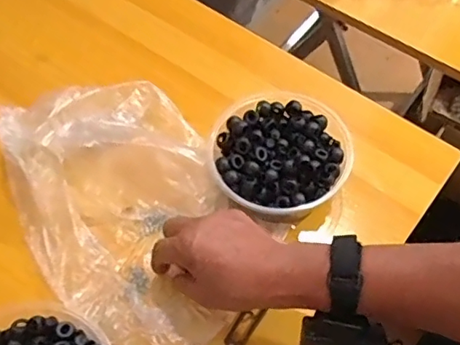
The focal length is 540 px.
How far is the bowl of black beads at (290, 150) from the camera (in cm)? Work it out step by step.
Edge pixels: (210, 156), (353, 156)
Physical span ≈ 15.0 cm
Span in the image = 353 − 210 = 143 px
Distance = focal length × physical span ÷ span in the image = 540 × 15.0 ÷ 143 = 56.6 cm
